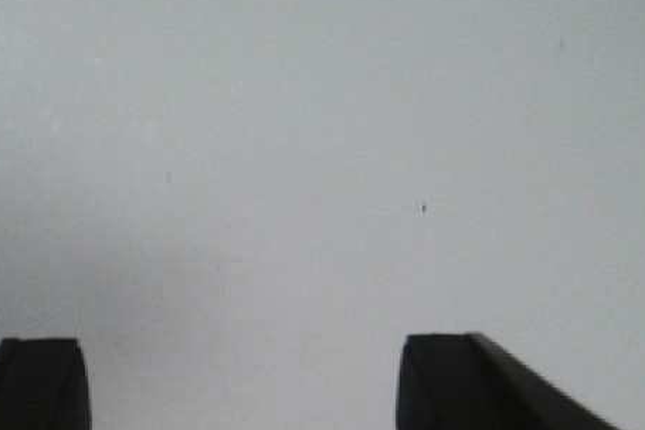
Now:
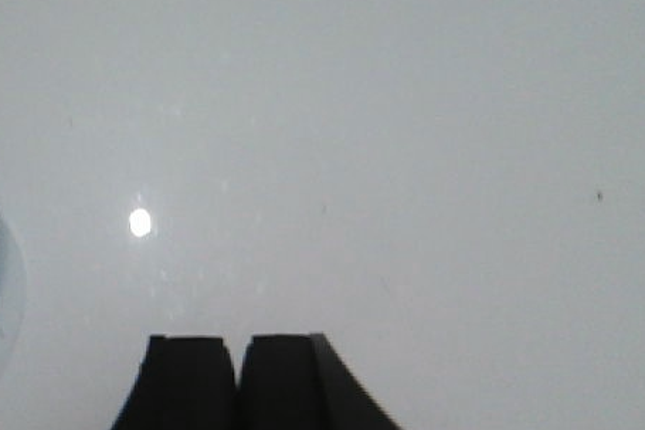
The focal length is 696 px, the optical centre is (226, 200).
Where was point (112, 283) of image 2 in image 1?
out of view
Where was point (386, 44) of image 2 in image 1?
[262, 11]
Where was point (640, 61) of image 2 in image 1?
[486, 87]
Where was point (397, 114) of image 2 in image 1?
[260, 94]
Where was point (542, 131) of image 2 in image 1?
[388, 141]
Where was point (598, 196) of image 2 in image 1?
[422, 216]
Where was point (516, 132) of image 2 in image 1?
[365, 138]
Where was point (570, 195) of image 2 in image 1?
[399, 212]
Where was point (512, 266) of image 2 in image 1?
[335, 274]
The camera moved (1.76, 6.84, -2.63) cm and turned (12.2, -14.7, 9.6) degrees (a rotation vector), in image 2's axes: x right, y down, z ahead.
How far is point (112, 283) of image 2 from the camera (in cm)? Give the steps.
In image 1: out of view, so can't triangulate
Depth ≈ 41.1 cm
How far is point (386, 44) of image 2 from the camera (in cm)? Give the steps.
In image 1: (262, 11)
Lens distortion: small
Corrected for the turn = (262, 11) rotated by (-12.2, 14.7, -9.6) degrees = (422, 141)
Disparity in y = 141 - 44 = 97 px
Pixels from centre = 141 - 200 = -59 px
Depth = (focal length × move down - pixels from centre × move ahead) / disparity = (696 × 6.84 - (-59) × (-2.63)) / 97 = (4760.64 - 155.17) / 97 = 4605.47 / 97 = 47.5 cm
